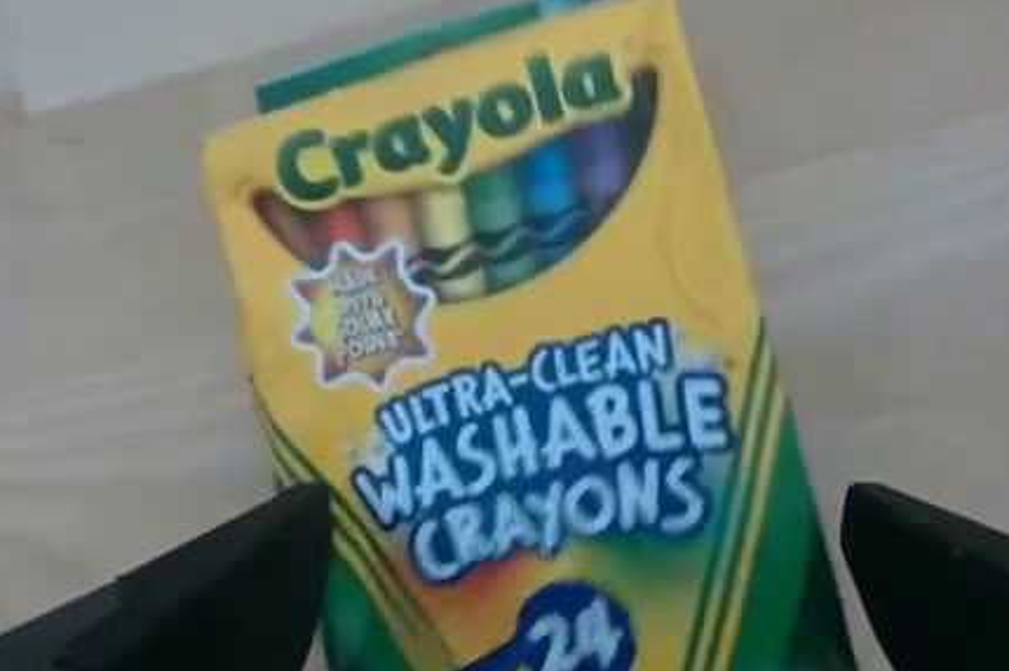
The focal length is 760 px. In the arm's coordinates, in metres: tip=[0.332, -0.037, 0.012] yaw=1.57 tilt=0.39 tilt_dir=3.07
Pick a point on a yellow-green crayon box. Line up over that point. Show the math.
Yellow-green crayon box: at (493, 362)
Spot straight below the gripper: (592, 522)
Gap right in the picture ≈ -0.014 m
Gap up in the picture ≈ 0.023 m
Picture right, in the arm's axes = (cos(yaw), sin(yaw)) = (cos(1.57), sin(1.57)) = (0.001, 1.000)
Picture up, in the arm's axes = (-sin(yaw), cos(yaw)) = (-1.000, 0.001)
Move = gap right × picture right + gap up × picture up = -0.014 × (0.001, 1.000) + 0.023 × (-1.000, 0.001) = (-0.023, -0.014) m
New position = tip + move = (0.332, -0.037) + (-0.023, -0.014) = (0.309, -0.051) m
Length of the move = √((-0.023)² + (-0.014)²) = 0.027 m
Already lined up (within 0.02 m)? 0.027 ≥ 0.02, so no
